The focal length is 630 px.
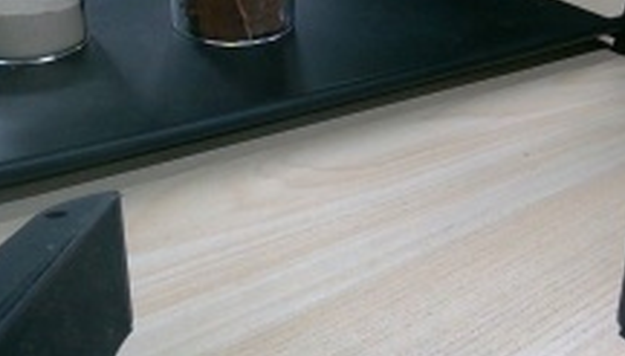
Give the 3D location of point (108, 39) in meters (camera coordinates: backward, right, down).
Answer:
(-0.312, -0.101, -0.069)

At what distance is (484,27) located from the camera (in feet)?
1.141

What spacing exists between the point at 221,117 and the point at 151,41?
0.309 feet

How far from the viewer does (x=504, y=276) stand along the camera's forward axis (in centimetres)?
19.2

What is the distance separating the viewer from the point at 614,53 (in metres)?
0.350

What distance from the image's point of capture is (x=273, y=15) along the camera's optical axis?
31.4 centimetres

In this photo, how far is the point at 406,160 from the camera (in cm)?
24.7

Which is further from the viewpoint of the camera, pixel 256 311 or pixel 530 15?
pixel 530 15

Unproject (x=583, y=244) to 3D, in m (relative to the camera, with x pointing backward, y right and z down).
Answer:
(-0.206, 0.090, 0.022)

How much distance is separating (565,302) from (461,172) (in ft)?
0.237

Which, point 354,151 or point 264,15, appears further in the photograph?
point 264,15

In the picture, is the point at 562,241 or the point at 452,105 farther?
the point at 452,105

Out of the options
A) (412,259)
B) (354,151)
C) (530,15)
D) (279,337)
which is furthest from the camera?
(530,15)

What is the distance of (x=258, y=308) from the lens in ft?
0.584

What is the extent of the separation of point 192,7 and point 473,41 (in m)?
0.145

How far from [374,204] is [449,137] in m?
0.060

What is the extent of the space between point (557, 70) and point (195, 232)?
219mm

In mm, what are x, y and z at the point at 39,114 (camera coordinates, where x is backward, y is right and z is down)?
(-248, -107, -25)

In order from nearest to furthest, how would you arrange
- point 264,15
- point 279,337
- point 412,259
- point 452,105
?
point 279,337 < point 412,259 < point 452,105 < point 264,15

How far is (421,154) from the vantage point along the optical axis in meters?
0.251

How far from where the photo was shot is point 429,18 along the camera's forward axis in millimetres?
354

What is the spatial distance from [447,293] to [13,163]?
0.146m

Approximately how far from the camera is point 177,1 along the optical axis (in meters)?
0.312
